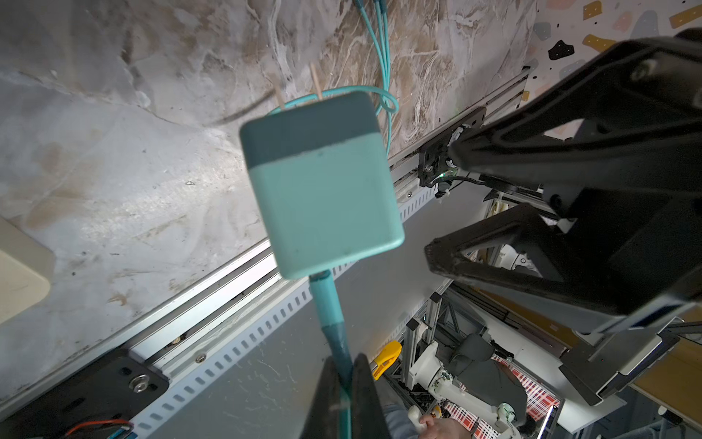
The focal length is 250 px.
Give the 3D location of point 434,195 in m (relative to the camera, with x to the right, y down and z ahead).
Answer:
(0.173, -0.059, 0.488)

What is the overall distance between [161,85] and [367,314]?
455 mm

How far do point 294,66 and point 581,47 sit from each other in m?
0.615

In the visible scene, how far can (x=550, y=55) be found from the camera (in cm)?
52.0

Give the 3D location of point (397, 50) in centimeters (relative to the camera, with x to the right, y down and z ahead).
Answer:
(5.7, -18.7, 27.6)

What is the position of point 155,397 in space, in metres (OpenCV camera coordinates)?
(-0.180, 0.149, 0.231)

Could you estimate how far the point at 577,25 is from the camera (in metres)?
0.474

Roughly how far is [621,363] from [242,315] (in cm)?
63.8

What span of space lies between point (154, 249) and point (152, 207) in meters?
0.032

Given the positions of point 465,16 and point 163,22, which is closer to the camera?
point 163,22

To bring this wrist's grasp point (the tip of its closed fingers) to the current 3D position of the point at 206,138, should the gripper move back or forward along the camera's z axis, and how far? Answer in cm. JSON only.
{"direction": "forward", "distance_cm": 8.9}

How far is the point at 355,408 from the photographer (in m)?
0.068

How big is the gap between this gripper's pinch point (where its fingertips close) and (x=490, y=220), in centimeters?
11.0

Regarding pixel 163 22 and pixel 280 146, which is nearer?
pixel 280 146

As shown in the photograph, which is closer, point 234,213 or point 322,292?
point 322,292

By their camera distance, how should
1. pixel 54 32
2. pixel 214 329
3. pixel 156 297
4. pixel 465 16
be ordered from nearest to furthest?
pixel 54 32
pixel 156 297
pixel 214 329
pixel 465 16

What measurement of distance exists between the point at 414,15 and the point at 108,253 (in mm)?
355

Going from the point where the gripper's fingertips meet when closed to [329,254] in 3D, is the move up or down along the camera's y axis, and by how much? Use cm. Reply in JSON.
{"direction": "up", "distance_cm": 4.4}

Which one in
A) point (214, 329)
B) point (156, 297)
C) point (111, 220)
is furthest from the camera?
point (214, 329)

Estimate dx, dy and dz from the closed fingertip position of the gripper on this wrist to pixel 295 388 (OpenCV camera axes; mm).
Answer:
(-88, 208, 328)

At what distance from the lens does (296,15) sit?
0.193m

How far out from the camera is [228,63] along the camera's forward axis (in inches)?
6.90

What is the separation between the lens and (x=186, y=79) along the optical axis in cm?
16.3

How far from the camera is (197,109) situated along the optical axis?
17.4 cm

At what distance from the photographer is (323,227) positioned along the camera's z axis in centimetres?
6.7

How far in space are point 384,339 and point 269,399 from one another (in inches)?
12.97

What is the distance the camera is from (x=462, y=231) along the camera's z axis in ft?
0.449
